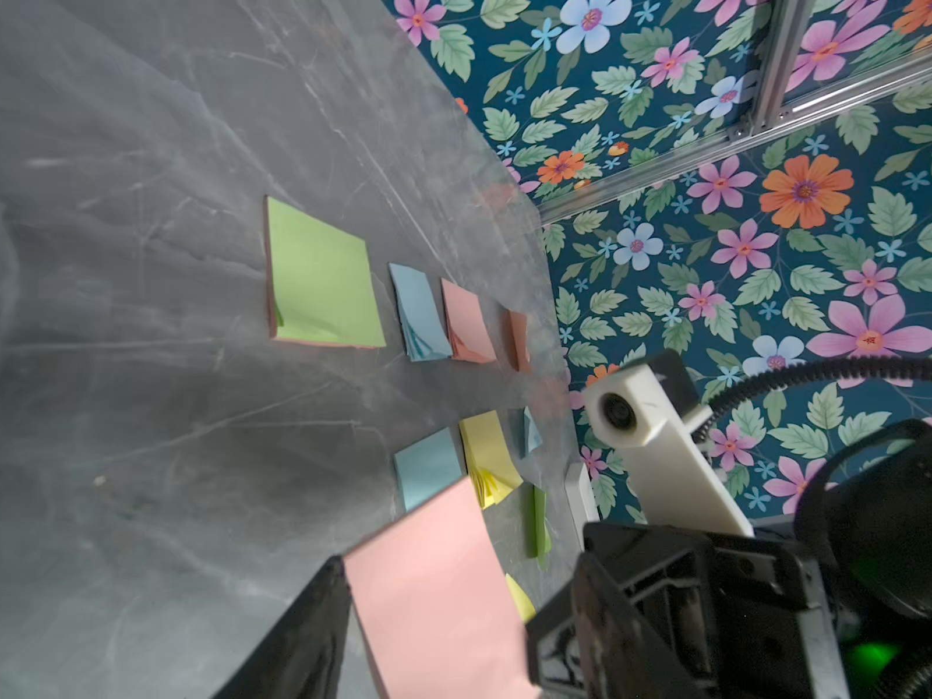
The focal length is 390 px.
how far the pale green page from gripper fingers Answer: about 19.5 cm
